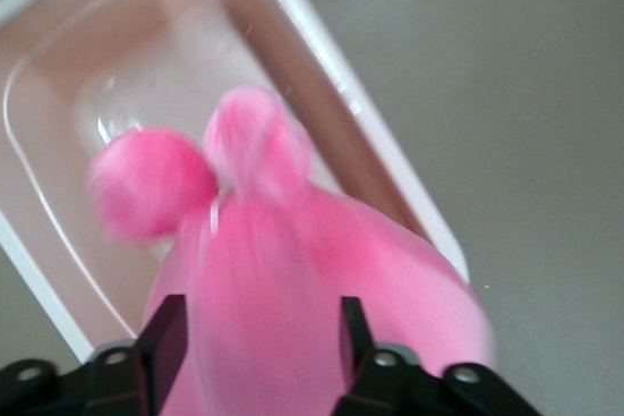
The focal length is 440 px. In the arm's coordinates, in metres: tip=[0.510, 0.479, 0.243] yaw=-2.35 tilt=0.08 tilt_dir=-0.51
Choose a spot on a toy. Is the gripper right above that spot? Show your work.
Toy: at (270, 262)
Where the gripper would land: (270, 300)
Gap right in the picture ≈ -0.001 m
Gap up in the picture ≈ 0.013 m
Picture right, in the arm's axes = (cos(yaw), sin(yaw)) = (cos(-2.35), sin(-2.35)) = (-0.703, -0.711)
Picture up, in the arm's axes = (-sin(yaw), cos(yaw)) = (0.711, -0.703)
Move = gap right × picture right + gap up × picture up = -0.001 × (-0.703, -0.711) + 0.013 × (0.711, -0.703) = (0.010, -0.008) m
Goal = tip + move = (0.510, 0.479) + (0.010, -0.008) = (0.520, 0.471) m
Length of the move = √(0.010² + (-0.008)²) = 0.013 m
Lined up (within 0.02 m)? 0.013 < 0.02, so yes
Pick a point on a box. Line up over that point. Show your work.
Box: at (54, 57)
Where the gripper would land: (270, 300)
Gap right in the picture ≈ -0.187 m
Gap up in the picture ≈ 0.138 m
Picture right, in the arm's axes = (cos(yaw), sin(yaw)) = (cos(-2.35), sin(-2.35)) = (-0.703, -0.711)
Picture up, in the arm's axes = (-sin(yaw), cos(yaw)) = (0.711, -0.703)
Move = gap right × picture right + gap up × picture up = -0.187 × (-0.703, -0.711) + 0.138 × (0.711, -0.703) = (0.230, 0.036) m
Goal = tip + move = (0.510, 0.479) + (0.230, 0.036) = (0.740, 0.515) m
Length of the move = √(0.230² + 0.036²) = 0.233 m
Lined up before moving (within 0.02 m)? 0.233 ≥ 0.02, so no
